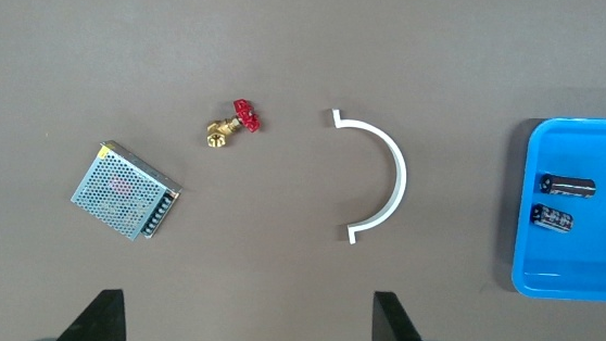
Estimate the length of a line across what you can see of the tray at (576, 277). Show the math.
Actual size ≈ 26.7 cm
Edge pixels: (565, 117), (565, 299)
Size in the image = 299 − 117 = 182 px
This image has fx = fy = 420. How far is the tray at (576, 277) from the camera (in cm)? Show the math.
Distance = focal length × actual size / size in the image = 420 × 26.7 / 182 = 61.6 cm
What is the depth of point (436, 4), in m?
0.584
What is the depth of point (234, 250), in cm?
65.1
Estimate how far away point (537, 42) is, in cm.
58.6
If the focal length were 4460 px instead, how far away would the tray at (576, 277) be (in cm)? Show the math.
Distance = focal length × actual size / size in the image = 4460 × 26.7 / 182 = 654.3 cm
